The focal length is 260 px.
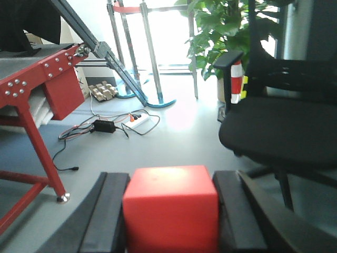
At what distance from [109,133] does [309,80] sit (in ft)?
4.566

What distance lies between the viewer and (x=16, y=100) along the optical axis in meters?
1.113

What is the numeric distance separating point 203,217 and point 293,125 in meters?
1.273

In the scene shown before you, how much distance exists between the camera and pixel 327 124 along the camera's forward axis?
1218mm

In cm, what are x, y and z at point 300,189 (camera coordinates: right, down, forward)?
(67.0, 37.2, 133.4)

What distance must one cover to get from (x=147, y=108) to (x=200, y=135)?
0.649m

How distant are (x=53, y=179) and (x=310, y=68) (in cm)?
143.9

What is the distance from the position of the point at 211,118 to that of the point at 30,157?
1.352m

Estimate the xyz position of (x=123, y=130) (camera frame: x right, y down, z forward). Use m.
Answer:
(-0.358, 0.111, 2.009)

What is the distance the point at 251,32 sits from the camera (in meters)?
1.364

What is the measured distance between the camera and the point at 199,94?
2389mm

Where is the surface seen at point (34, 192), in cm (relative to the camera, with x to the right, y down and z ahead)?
(-72.5, 40.9, 141.1)

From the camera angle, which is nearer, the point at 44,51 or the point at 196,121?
the point at 44,51

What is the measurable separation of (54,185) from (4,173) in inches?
17.40

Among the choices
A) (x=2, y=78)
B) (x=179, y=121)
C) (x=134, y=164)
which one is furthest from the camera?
(x=179, y=121)

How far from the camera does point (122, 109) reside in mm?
2320

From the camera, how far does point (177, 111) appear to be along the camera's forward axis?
85.21 inches

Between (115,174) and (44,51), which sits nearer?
(115,174)

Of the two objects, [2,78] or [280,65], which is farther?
[280,65]

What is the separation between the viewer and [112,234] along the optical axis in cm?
7.3

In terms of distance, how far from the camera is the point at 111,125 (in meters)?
1.997

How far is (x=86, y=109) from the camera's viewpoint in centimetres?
242.1

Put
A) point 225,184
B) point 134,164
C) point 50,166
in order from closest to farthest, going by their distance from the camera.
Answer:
point 225,184 → point 50,166 → point 134,164
